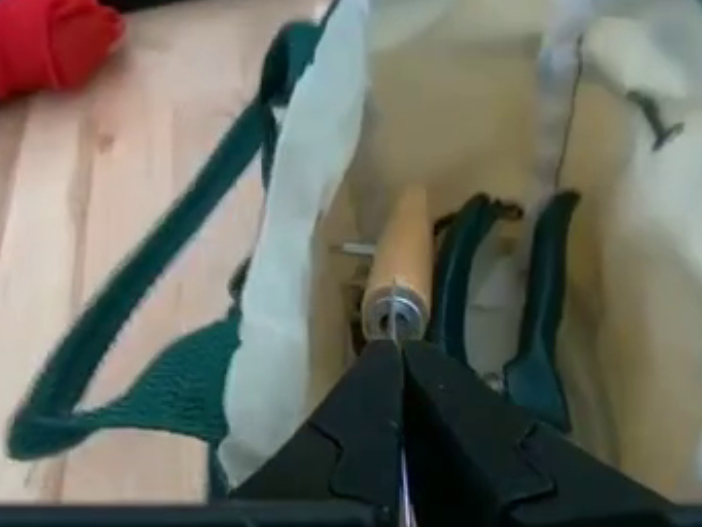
- Identify whichever of the surface at (116, 44) and the surface at (513, 458) lies farther from the camera.
- The surface at (116, 44).
- How much distance separates the camera from the surface at (322, 488)?
- 6.1 cm.
- Estimate the distance between the camera and the surface at (466, 427).
- 7.4 cm.
- Please report the distance between the lens and the surface at (31, 188).
- 37.1 cm.
- In this picture, how far from the camera is the surface at (141, 180)?
- 36.4 cm.
- I'd like the distance from the camera to the surface at (52, 206).
- 35.8 cm.
- Let me check the distance from the surface at (52, 206) to the surface at (116, 44).
- 16.2 cm.
